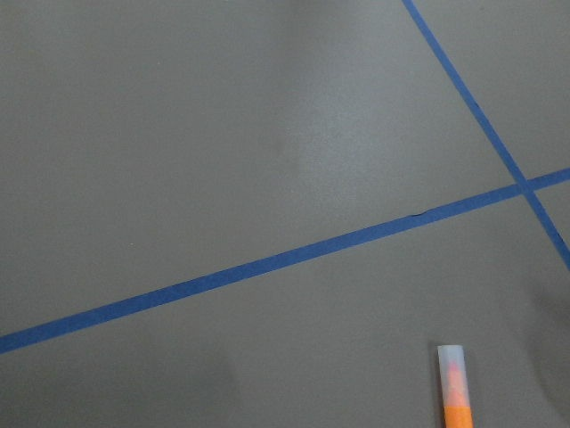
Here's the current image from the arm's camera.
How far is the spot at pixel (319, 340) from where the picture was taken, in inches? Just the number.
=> 10.5
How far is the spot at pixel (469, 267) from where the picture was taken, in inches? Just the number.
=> 11.7
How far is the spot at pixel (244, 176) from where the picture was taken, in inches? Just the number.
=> 12.1
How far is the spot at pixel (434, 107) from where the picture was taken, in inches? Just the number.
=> 13.8
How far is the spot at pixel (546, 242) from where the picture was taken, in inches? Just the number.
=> 12.3
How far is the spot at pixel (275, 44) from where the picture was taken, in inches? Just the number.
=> 14.1
